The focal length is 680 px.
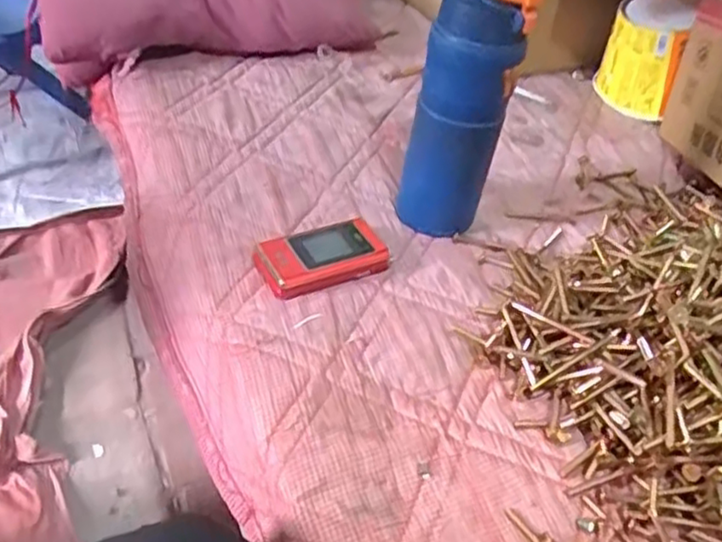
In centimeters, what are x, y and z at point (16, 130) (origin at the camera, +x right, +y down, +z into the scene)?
(-65.9, -26.8, 129.9)

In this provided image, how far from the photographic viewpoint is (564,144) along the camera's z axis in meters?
0.762

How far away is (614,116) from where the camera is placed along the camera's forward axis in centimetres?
83.1

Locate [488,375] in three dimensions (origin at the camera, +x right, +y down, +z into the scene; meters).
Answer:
(0.093, 0.076, 0.497)

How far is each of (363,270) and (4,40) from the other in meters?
1.016

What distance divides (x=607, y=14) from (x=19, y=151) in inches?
42.73

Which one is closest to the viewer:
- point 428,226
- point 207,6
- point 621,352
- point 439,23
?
point 621,352

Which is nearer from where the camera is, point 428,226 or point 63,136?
point 428,226

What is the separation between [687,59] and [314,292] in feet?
1.730

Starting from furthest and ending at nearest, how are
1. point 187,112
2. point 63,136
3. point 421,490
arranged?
point 63,136
point 187,112
point 421,490

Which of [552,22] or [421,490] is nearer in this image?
[421,490]

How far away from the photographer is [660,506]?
16.61 inches

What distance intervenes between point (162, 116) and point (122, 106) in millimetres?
62

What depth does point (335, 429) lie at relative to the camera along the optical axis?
443 millimetres

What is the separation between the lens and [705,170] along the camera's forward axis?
2.281 feet

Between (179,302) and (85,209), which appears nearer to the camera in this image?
(179,302)

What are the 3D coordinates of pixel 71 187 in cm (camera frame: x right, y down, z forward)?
(-54.5, -15.6, 127.7)

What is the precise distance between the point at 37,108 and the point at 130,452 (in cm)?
90.9

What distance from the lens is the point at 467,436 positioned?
45.7cm

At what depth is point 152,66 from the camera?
0.757m

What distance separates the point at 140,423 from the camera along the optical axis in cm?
97.9

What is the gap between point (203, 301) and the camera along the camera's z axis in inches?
20.59

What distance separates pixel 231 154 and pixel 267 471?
33.4cm
